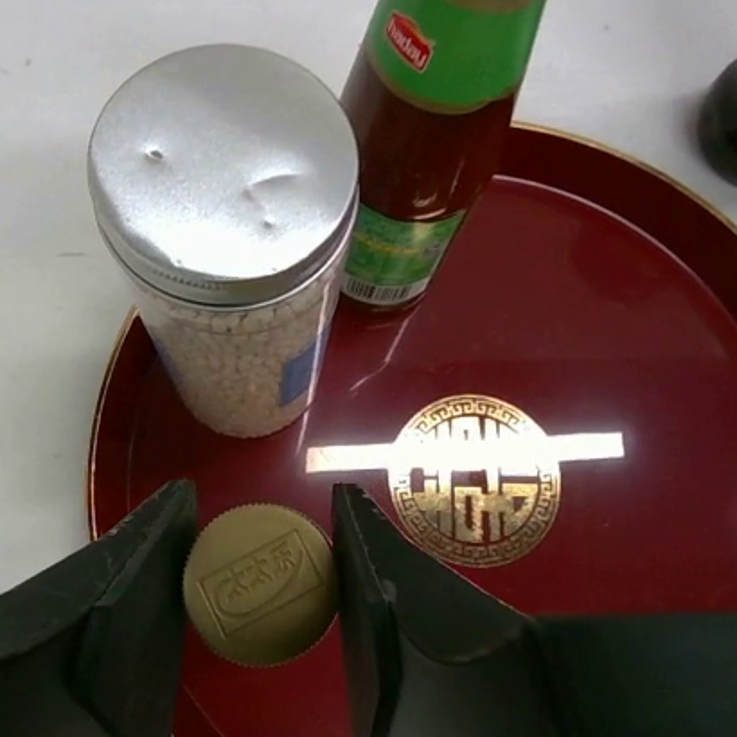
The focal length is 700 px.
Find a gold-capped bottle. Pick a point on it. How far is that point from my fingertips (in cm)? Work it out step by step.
Where the fingertips would meet: at (262, 500), depth ≈ 14.9 cm
Gold-capped bottle: at (261, 586), depth ≈ 12.1 cm
Ahead = object depth − fingertip depth = 12.1 − 14.9 = -2.8 cm
Right of the fingertips ≈ 0.1 cm
Down from the fingertips ≈ 1.2 cm
Total distance = √(ahead² + right² + down²) = √((-2.8)² + 0.1² + 1.2²) = 3.0 cm
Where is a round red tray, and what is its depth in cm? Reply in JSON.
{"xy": [657, 340], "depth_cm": 30.3}
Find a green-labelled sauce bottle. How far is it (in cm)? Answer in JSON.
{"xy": [434, 135], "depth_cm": 18.4}
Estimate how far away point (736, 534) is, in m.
0.285
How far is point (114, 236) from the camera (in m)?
0.148
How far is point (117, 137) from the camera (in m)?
0.148
